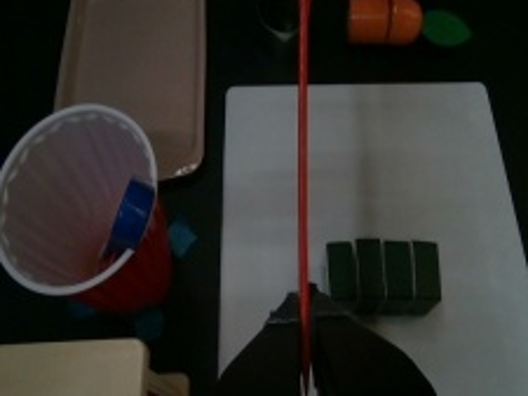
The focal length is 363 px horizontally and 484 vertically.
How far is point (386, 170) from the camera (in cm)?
33.5
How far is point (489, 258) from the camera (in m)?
0.31
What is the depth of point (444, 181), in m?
0.33
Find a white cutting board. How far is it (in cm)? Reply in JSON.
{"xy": [461, 184], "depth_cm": 33.0}
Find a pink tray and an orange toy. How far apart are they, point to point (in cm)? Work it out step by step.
Pink tray: at (130, 33), depth ≈ 38.7 cm
Orange toy: at (386, 15), depth ≈ 35.6 cm
Difference in the image plane ≈ 26.8 cm
Depth difference = 38.7 - 35.6 = 3.1 cm
Total distance = √(difference in the image plane² + depth difference²) = √(26.8² + 3.1²) = 27.0 cm
